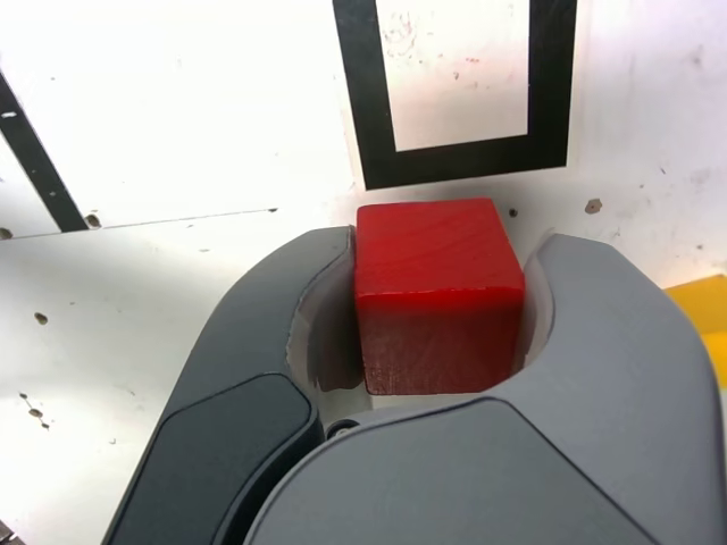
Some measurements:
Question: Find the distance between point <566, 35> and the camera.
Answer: 7.1 inches

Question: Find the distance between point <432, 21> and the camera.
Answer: 7.3 inches

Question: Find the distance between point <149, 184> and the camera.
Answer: 9.5 inches

